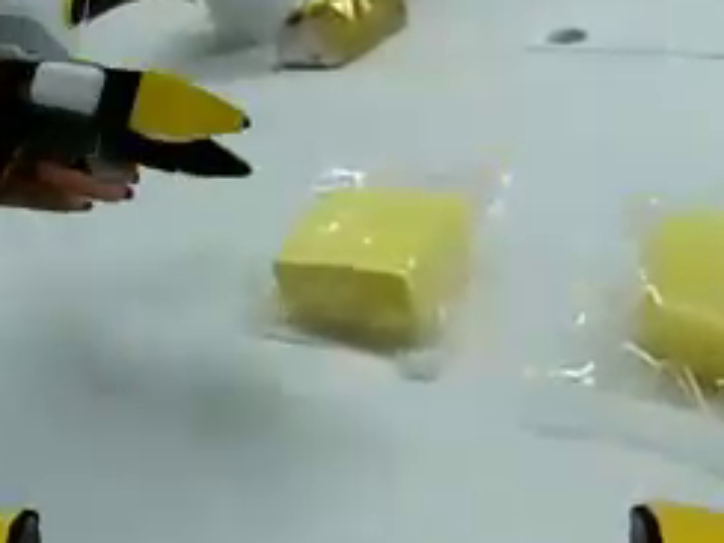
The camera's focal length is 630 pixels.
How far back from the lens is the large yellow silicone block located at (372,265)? Around 29.5 centimetres.
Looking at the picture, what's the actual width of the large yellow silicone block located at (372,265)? I'd say 9.7 centimetres.
